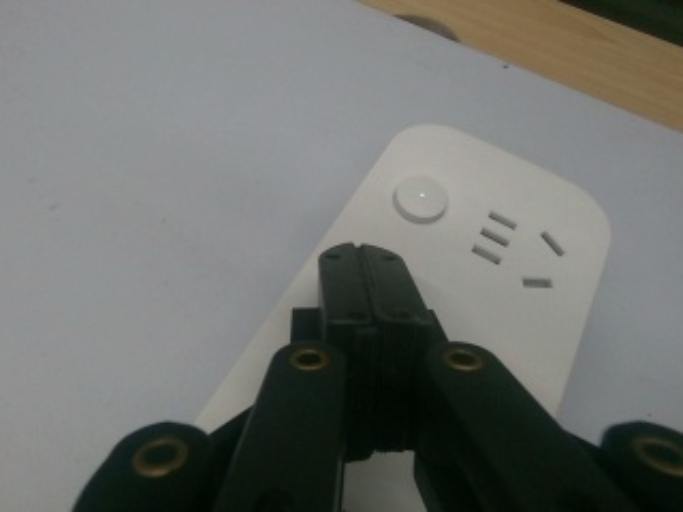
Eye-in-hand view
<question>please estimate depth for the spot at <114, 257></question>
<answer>5.6 inches</answer>
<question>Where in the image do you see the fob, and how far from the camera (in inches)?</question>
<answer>Can't see any fob</answer>
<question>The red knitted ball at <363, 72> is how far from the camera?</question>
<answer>Not in frame</answer>
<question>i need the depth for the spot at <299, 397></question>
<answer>2.4 inches</answer>
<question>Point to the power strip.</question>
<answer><513, 310></answer>
